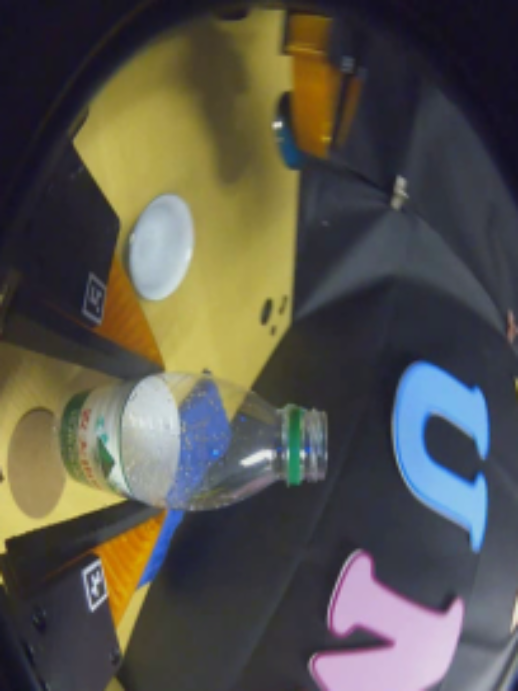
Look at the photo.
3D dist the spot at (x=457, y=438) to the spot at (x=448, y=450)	0.04 m
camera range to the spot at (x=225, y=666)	0.29 m
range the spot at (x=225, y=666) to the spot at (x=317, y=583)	0.24 m
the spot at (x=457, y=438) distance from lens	0.53 m
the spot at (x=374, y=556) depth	0.40 m
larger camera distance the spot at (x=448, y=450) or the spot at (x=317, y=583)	the spot at (x=448, y=450)
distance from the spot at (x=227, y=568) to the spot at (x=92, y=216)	0.54 m
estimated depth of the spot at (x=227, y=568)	0.41 m
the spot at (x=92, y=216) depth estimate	0.08 m
